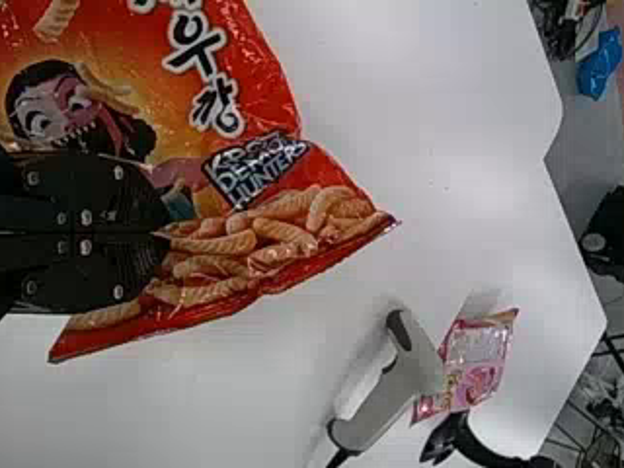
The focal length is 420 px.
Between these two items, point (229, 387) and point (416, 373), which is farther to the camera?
point (416, 373)

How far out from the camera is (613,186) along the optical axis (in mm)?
3250

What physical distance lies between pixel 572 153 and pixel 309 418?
2.711m

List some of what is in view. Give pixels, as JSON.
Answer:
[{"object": "snack bag", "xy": [182, 145]}]

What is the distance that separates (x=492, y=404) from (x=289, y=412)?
28.16 inches

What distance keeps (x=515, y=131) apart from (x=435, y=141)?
0.542ft

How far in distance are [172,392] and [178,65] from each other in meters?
0.250

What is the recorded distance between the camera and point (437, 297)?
55.2 centimetres

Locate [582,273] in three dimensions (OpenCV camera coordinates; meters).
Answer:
(0.674, 0.100, 1.064)

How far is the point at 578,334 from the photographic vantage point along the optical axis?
1.226m

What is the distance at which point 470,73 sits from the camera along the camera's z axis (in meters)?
0.440

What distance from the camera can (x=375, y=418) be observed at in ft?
1.511

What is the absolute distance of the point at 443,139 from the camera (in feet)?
1.471

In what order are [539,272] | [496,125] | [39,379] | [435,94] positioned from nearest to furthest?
[39,379], [435,94], [496,125], [539,272]

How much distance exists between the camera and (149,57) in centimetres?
24.3

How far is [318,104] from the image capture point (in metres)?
0.333

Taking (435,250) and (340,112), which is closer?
(340,112)

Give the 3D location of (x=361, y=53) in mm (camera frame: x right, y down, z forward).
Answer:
(40, -147, 342)
